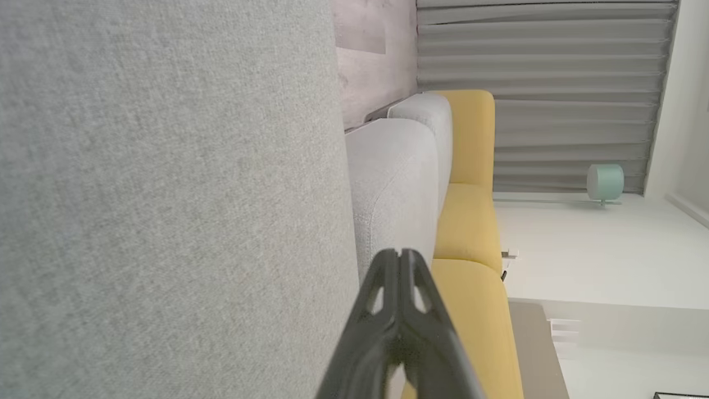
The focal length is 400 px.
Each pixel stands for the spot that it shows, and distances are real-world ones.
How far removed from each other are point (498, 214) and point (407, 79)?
1260 mm

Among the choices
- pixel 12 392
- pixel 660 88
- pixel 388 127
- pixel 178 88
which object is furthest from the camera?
pixel 660 88

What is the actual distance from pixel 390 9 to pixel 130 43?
2.47 metres

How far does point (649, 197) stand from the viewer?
328.1 centimetres

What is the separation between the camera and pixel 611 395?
5.181ft

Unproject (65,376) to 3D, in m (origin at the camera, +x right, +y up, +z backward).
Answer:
(-0.080, -0.049, -0.113)

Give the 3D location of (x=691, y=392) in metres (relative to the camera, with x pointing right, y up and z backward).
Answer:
(1.497, -0.855, -1.540)

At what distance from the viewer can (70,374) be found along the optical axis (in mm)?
114

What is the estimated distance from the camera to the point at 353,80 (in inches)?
65.78

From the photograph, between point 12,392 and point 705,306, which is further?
point 705,306

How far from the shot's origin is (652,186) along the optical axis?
3262mm

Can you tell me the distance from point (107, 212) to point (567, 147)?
12.694ft

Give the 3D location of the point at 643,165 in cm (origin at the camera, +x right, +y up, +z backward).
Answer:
(256.2, 31.8, -331.3)

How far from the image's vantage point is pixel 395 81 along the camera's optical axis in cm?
256.5

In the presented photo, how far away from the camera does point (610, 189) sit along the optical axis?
2.92 m

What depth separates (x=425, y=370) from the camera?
0.07m

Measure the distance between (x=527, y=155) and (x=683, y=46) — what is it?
1431mm

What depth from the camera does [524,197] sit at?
3.49 meters

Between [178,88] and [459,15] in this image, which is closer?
[178,88]

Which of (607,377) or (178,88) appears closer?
(178,88)

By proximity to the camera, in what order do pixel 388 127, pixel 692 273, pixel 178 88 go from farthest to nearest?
pixel 692 273, pixel 388 127, pixel 178 88

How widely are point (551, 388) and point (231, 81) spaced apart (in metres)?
1.59

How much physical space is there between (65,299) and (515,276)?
228.0 centimetres
